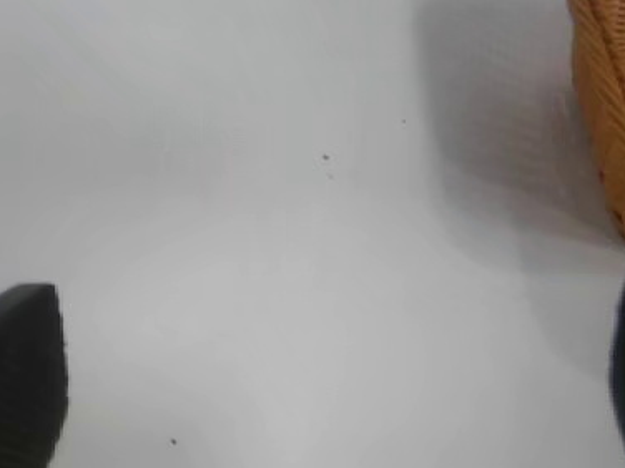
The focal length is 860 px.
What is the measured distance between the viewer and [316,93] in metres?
0.481

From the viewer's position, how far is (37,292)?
117 millimetres

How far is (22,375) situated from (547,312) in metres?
0.339

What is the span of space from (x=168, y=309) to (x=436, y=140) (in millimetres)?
174

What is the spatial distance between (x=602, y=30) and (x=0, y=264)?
1.008 feet

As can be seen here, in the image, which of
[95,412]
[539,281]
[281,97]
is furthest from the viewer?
[281,97]

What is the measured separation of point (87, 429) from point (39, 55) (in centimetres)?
21.9

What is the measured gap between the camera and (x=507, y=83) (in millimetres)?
499

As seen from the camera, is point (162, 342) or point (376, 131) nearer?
point (162, 342)

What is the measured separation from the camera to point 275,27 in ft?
1.666

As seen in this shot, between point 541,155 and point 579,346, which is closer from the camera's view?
point 579,346

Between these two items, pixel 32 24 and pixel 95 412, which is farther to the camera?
pixel 32 24

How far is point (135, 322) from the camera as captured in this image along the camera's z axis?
394 mm

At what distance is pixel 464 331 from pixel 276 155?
5.31 inches

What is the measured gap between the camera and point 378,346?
39.8cm

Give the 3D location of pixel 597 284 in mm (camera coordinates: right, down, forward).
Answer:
(142, 25, 426)

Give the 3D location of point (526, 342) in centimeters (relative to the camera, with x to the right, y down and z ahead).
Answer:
(10.0, 5.1, 40.5)

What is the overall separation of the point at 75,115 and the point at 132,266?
0.329 feet

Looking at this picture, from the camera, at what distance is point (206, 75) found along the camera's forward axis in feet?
1.581

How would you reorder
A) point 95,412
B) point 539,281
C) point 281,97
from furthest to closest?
1. point 281,97
2. point 539,281
3. point 95,412

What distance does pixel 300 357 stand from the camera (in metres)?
0.391

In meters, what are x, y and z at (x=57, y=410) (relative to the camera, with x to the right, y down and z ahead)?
(-0.036, 0.024, 0.125)

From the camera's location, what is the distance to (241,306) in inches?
15.88
